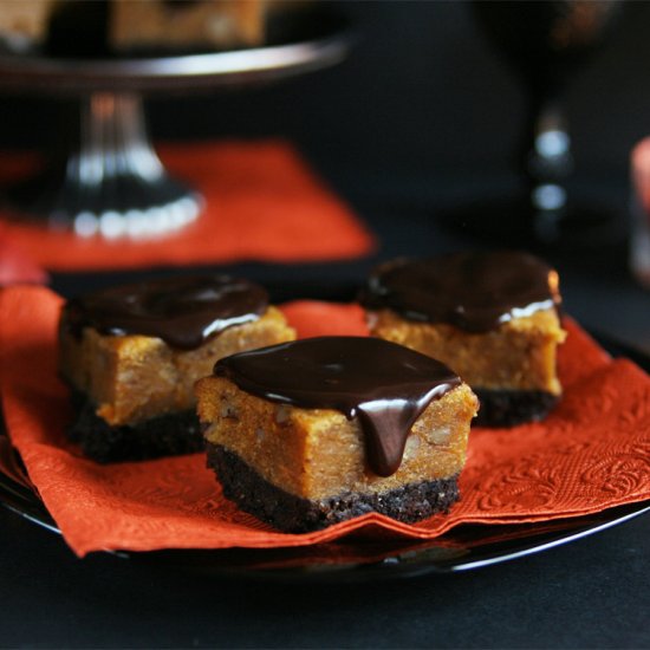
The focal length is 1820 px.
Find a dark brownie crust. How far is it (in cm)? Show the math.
Pixel: (327, 508)
Opposite edges: (223, 489), (448, 508)
Apparent size = √((448 - 223)² + (508 - 489)²) = 226 px
Real size ≈ 4.9 cm
Distance = focal length × real size / apparent size = 1820 × 4.9 / 226 = 39.5 cm
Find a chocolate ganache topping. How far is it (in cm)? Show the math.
Pixel: (349, 384)
Opposite edges: (219, 361), (441, 396)
Apparent size = √((441 - 219)² + (396 - 361)²) = 225 px
Real size ≈ 4.8 cm
Distance = focal length × real size / apparent size = 1820 × 4.8 / 225 = 38.8 cm
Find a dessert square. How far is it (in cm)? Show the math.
Pixel: (336, 431)
Opposite edges: (203, 427), (466, 436)
Apparent size = √((466 - 203)² + (436 - 427)²) = 263 px
Real size ≈ 5.6 cm
Distance = focal length × real size / apparent size = 1820 × 5.6 / 263 = 38.8 cm
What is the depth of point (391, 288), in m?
0.46
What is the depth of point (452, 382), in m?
0.39
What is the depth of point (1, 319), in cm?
48.8
